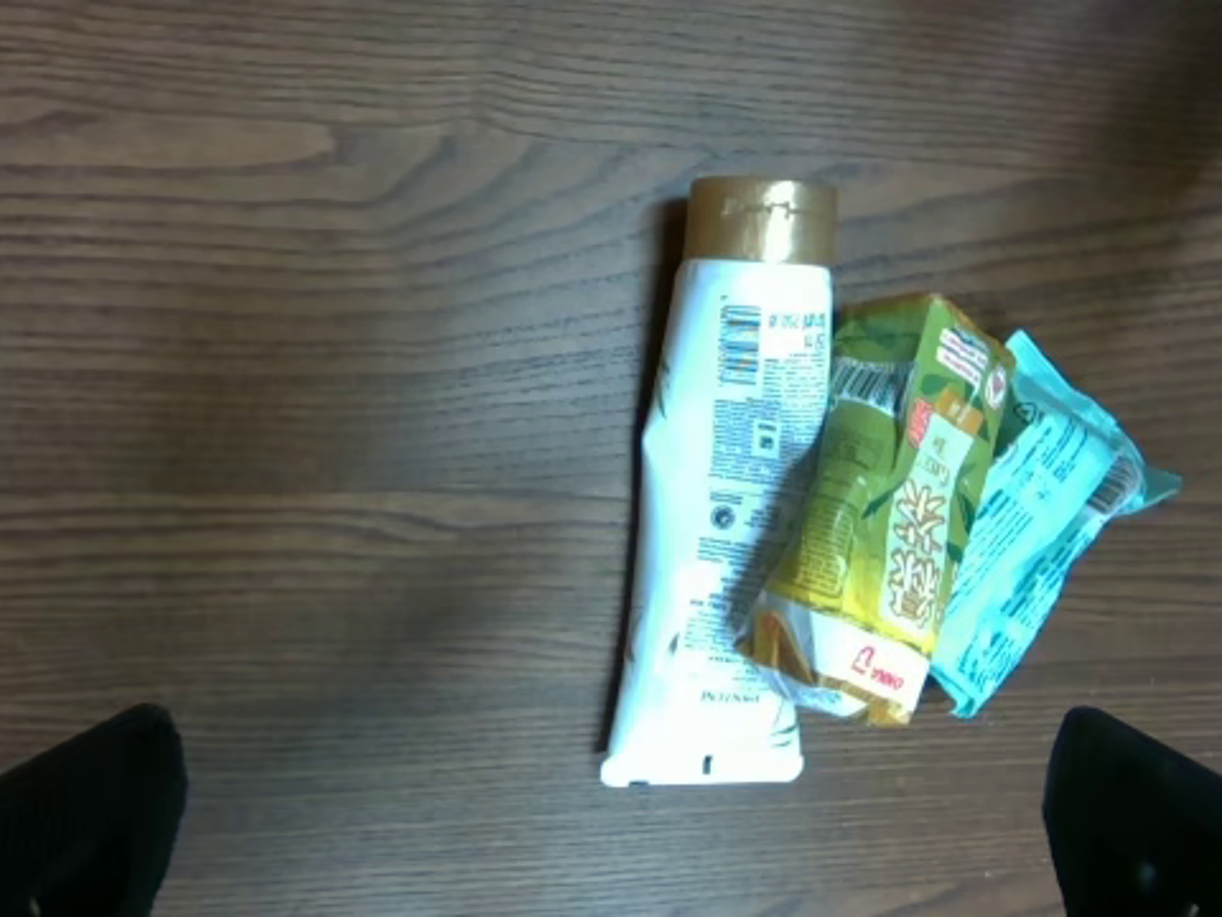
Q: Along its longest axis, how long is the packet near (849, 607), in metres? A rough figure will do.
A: 0.13 metres end to end.
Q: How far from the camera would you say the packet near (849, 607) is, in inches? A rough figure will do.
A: Somewhere near 10 inches.
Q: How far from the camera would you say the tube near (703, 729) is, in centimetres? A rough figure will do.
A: Its depth is about 29 centimetres.
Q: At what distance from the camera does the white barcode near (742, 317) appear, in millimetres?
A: About 257 millimetres.
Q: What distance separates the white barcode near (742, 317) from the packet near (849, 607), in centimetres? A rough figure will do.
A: About 9 centimetres.
